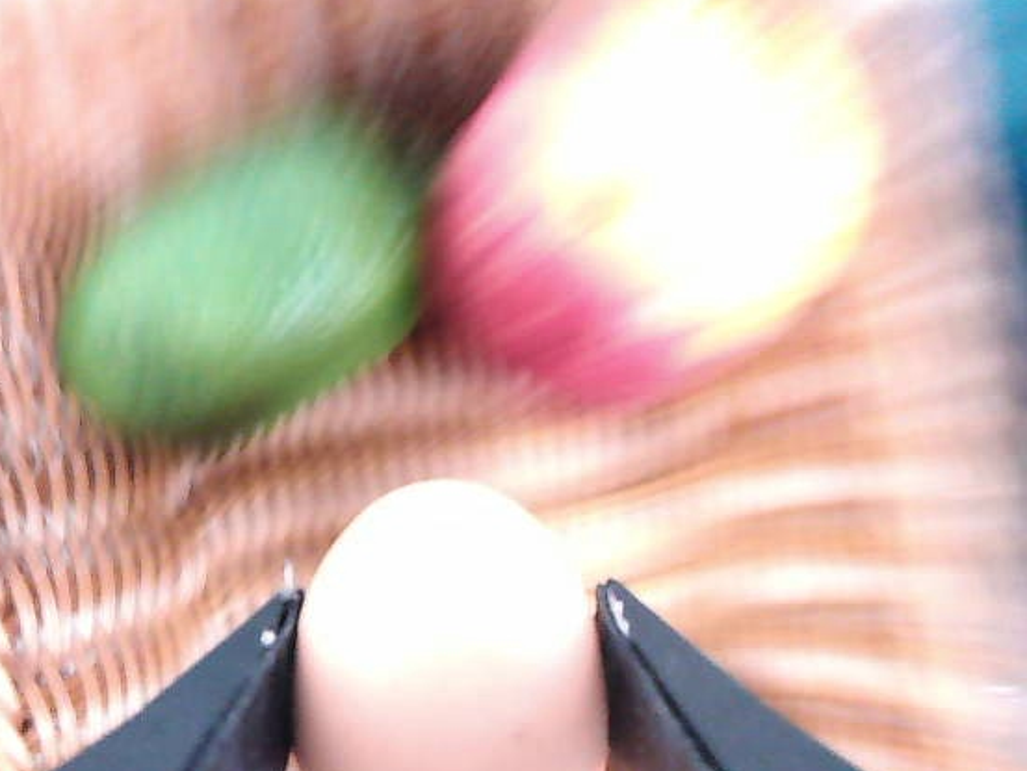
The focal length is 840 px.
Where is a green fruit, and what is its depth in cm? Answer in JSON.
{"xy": [257, 281], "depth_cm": 15.9}
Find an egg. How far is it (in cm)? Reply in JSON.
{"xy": [452, 690], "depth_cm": 9.4}
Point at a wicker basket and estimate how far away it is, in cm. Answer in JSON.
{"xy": [814, 511], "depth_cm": 18.2}
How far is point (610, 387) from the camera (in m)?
0.162
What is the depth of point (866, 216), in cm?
16.5
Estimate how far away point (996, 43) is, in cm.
22.9
